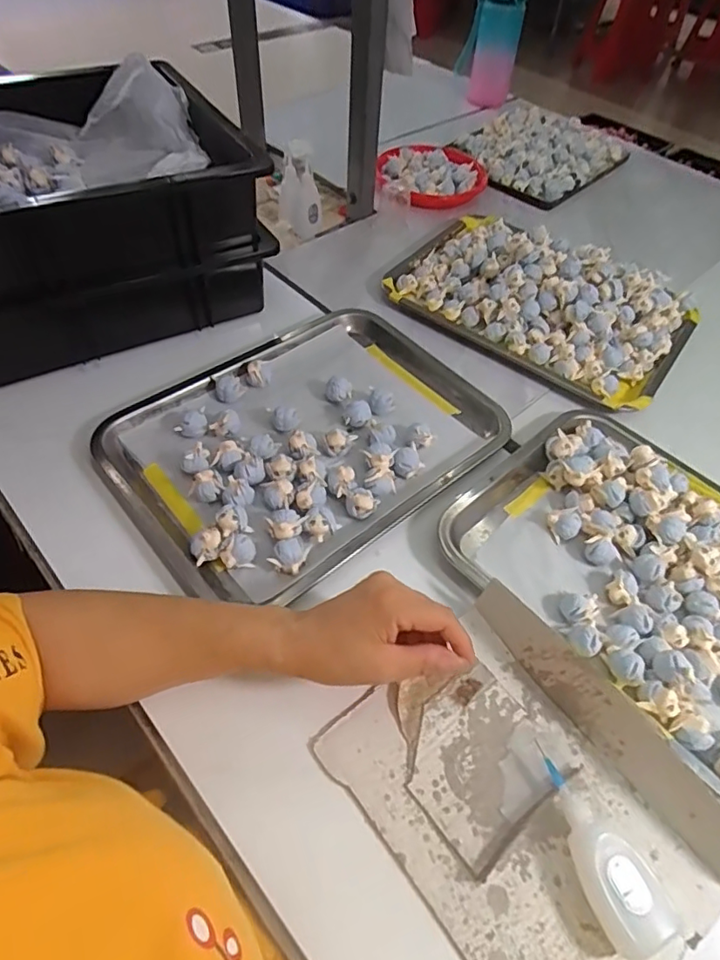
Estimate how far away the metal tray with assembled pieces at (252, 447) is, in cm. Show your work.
Edge pixels: (163, 565), (440, 361)
True size ≈ 34.1 cm
Size in pixels = √((440 − 163)² + (565 − 361)²) = 344 px
Focal length ≈ 550 px
Depth = focal length × true size ÷ size in pixels = 550 × 34.1 ÷ 344 = 54.5 cm
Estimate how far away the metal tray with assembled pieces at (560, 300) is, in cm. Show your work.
Edge pixels: (420, 248), (670, 371)
True size ≈ 35.3 cm
Size in pixels = √((670 − 420)² + (371 − 248)²) = 279 px
Depth = focal length × true size ÷ size in pixels = 550 × 35.3 ÷ 279 = 69.6 cm
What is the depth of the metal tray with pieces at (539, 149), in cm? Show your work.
Edge pixels: (450, 144), (629, 152)
True size ≈ 31.8 cm
Size in pixels = √((629 − 450)² + (152 − 144)²) = 179 px
Depth = focal length × true size ÷ size in pixels = 550 × 31.8 ÷ 179 = 97.7 cm
